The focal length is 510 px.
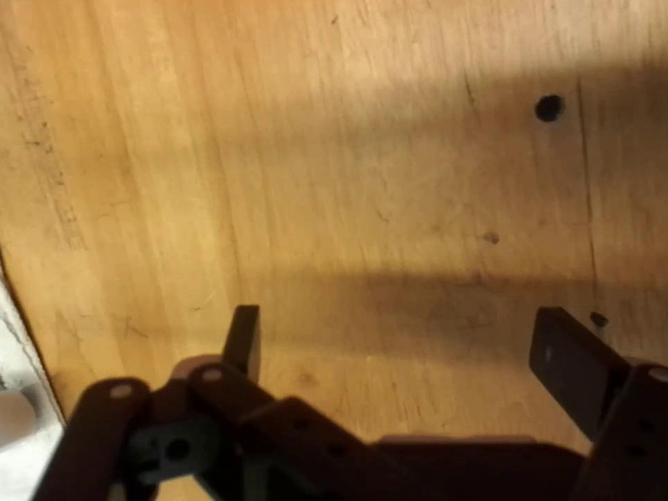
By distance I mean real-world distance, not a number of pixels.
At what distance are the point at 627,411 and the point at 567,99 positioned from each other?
11.4cm

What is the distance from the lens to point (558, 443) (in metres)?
0.207

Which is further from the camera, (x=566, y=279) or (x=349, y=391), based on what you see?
(x=349, y=391)

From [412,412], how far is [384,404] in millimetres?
12

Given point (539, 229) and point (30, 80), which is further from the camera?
point (30, 80)

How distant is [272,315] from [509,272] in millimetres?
103

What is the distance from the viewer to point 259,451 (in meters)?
0.090

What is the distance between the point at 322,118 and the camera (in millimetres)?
204

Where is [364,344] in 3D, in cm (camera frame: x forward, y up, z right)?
(22.3, -4.1, 1.3)

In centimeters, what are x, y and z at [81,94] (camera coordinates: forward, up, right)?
(23.7, 7.4, -12.0)

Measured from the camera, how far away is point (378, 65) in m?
0.192

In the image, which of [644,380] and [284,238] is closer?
[644,380]

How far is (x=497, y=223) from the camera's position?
0.194 m

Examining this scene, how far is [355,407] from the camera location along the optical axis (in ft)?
0.761

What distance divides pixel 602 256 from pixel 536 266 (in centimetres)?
2.1

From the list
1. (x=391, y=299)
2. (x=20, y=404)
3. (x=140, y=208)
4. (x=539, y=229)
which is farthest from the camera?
(x=20, y=404)

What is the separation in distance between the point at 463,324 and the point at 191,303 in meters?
0.128

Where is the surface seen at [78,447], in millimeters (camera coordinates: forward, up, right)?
(88, -35, -45)

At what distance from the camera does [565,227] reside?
0.187 m

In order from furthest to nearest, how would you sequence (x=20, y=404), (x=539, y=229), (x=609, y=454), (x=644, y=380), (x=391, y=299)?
(x=20, y=404) > (x=391, y=299) > (x=539, y=229) > (x=644, y=380) > (x=609, y=454)

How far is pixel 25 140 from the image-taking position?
0.254 metres

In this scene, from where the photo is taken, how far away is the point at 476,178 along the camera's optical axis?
192mm

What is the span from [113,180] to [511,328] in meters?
0.192
